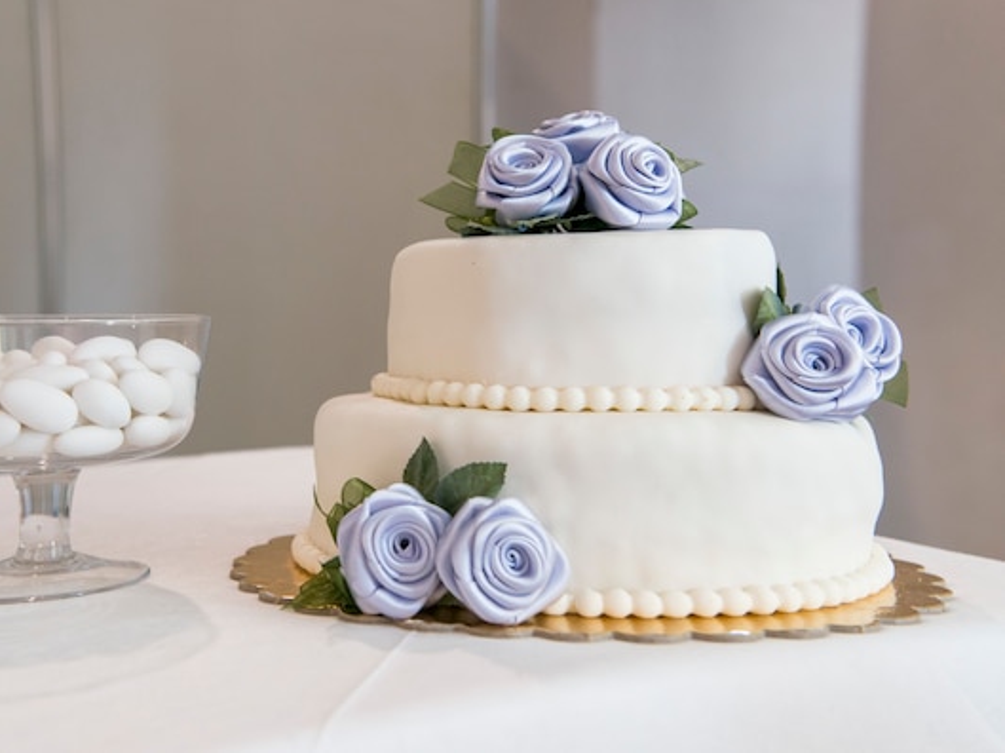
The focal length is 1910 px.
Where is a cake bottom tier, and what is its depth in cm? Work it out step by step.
Position in the image: (646, 497)
Edge pixels: (316, 451), (886, 554)
Size in the image = √((886 - 316)² + (554 - 451)²) = 579 px
Actual size ≈ 23.6 cm
Distance = focal length × actual size / size in the image = 1910 × 23.6 / 579 = 77.9 cm
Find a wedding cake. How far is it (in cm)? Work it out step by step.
Position in the image: (601, 409)
Edge pixels: (322, 409), (891, 398)
Size in the image = √((891 - 322)² + (409 - 398)²) = 569 px
Actual size ≈ 24.0 cm
Distance = focal length × actual size / size in the image = 1910 × 24.0 / 569 = 80.6 cm
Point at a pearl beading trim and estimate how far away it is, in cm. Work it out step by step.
Position in the image: (561, 396)
Edge pixels: (375, 392), (755, 400)
Size in the image = √((755 - 375)² + (400 - 392)²) = 380 px
Actual size ≈ 16.0 cm
Distance = focal length × actual size / size in the image = 1910 × 16.0 / 380 = 80.4 cm
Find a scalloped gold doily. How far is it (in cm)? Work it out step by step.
Position in the image: (755, 626)
Edge pixels: (230, 575), (943, 609)
Size in the image = √((943 - 230)² + (609 - 575)²) = 714 px
Actual size ≈ 28.8 cm
Distance = focal length × actual size / size in the image = 1910 × 28.8 / 714 = 77.0 cm
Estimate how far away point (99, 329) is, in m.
0.819
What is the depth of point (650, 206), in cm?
81.8
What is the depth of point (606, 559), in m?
0.773
